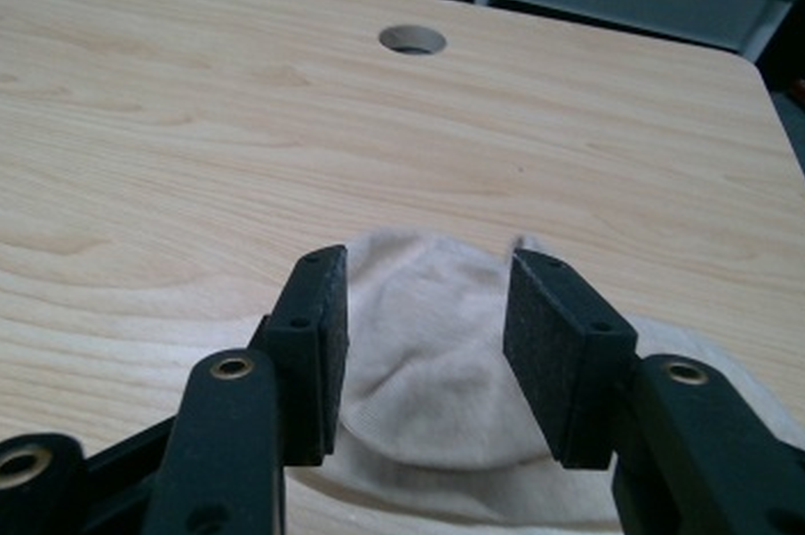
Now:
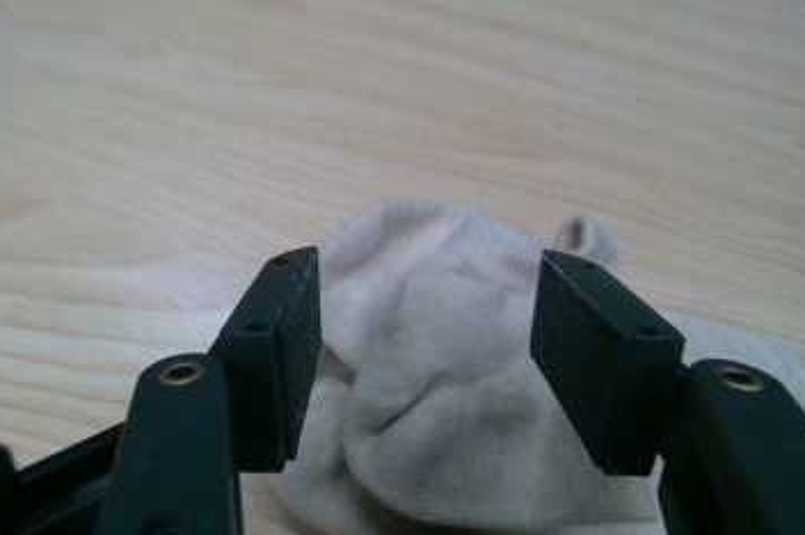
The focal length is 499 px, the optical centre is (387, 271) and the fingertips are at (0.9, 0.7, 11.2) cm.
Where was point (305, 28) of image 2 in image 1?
[309, 98]
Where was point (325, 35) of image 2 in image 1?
[326, 103]
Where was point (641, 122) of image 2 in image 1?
[592, 163]
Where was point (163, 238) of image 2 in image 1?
[196, 266]
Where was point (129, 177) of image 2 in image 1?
[168, 219]
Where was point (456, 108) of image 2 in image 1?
[434, 158]
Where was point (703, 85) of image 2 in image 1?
[646, 132]
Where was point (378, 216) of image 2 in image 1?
[366, 241]
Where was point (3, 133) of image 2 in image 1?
[69, 189]
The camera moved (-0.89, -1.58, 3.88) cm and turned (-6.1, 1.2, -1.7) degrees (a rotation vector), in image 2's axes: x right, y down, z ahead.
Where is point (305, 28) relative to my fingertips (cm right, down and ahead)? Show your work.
In image 1: (309, 98)
Lens distortion: small
Without the rotation = (309, 98) rotated by (6.1, -1.2, 1.7) degrees = (301, 33)
Disparity in y = 33 - 28 = 5 px, too small to triangulate
Depth ≈ 24.6 cm
Right of the camera = (x - centre x) * depth / focal length = (305 - 387) * 24.6 / 499 = -4.0 cm
Down from the camera = (y - centre y) * depth / focal length = (28 - 271) * 24.6 / 499 = -12.0 cm
From the fingertips = (right, down, depth) - fingertips = (-4.0, -12.0, 24.6) - (0.9, 0.7, 11.2) = (-4.9, -12.7, 13.4) cm
Would closing now pinch that exact spot? no
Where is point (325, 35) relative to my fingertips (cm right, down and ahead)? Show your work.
In image 1: (326, 103)
Lens distortion: small
Without the rotation = (326, 103) rotated by (6.1, -1.2, 1.7) degrees = (319, 39)
Disparity in x = 319 - 325 = -6 px, too small to triangulate
Depth ≈ 24.4 cm
Right of the camera = (x - centre x) * depth / focal length = (325 - 387) * 24.4 / 499 = -3.0 cm
Down from the camera = (y - centre y) * depth / focal length = (35 - 271) * 24.4 / 499 = -11.5 cm
From the fingertips = (right, down, depth) - fingertips = (-3.0, -11.5, 24.4) - (0.9, 0.7, 11.2) = (-3.9, -12.2, 13.2) cm
Would closing now pinch that exact spot? no
